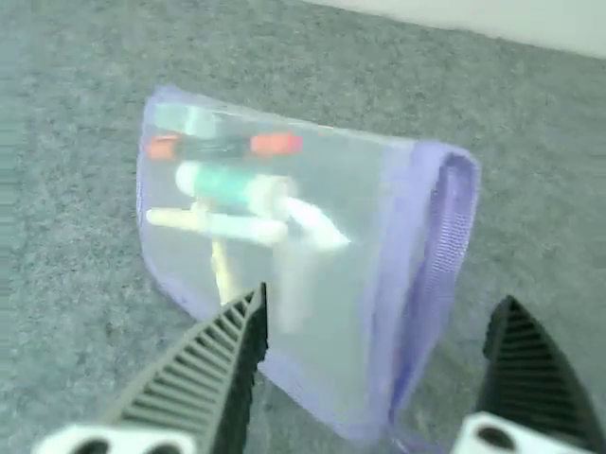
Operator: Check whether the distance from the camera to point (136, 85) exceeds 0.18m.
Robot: Yes.
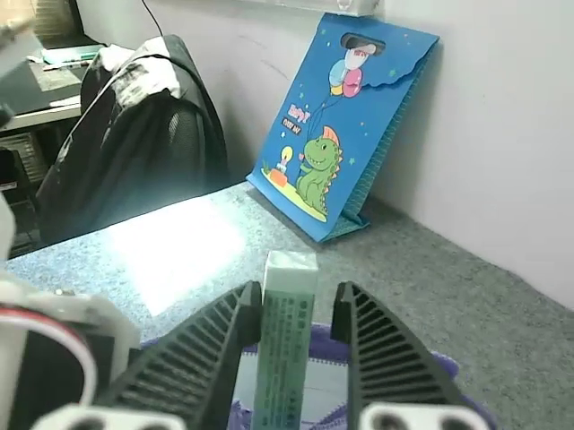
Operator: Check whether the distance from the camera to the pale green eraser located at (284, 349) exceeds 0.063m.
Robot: Yes.
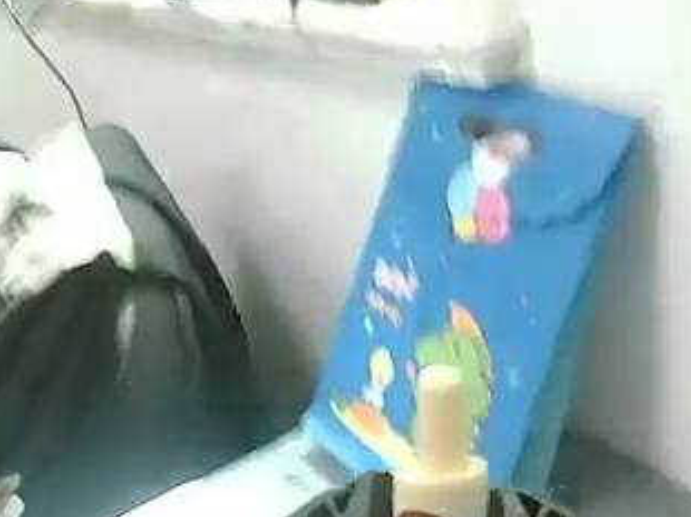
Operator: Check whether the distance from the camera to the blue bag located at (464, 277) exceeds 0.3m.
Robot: Yes.
